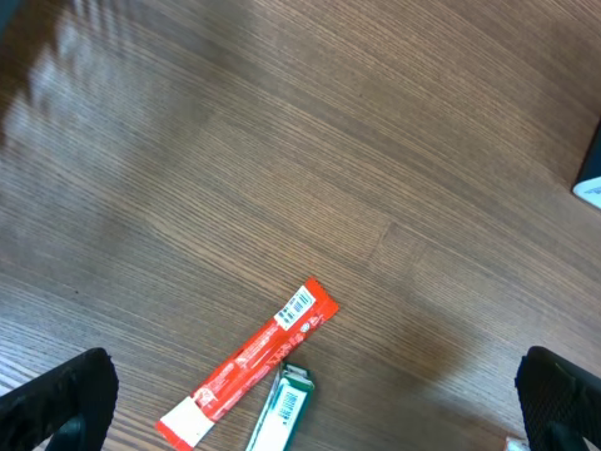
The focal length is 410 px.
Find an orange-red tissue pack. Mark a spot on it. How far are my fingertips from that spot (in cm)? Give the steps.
Where the fingertips would meet: pixel (314, 370), depth ~ 9.5 cm
Orange-red tissue pack: pixel (185, 424), depth ~ 29.7 cm
Forward = object depth - fingertip depth = 29.7 - 9.5 = 20.2 cm
Right of the fingertips ~ -9.7 cm
Down from the fingertips ~ 11.1 cm
Total distance = sqrt(forward**2 + right**2 + down**2) = sqrt(20.2**2 + (-9.7)**2 + 11.1**2) = 25.0 cm
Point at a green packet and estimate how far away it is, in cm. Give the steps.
Location: (291, 388)
Opposite edges: (264, 405), (299, 419)
Apparent size = sqrt((299 - 264)**2 + (419 - 405)**2) = 38 px
Physical size ~ 2.6 cm
Depth = focal length * physical size / apparent size = 410 * 2.6 / 38 = 28.1 cm
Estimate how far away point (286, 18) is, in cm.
31.7
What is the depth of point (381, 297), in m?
0.334
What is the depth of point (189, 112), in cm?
30.1
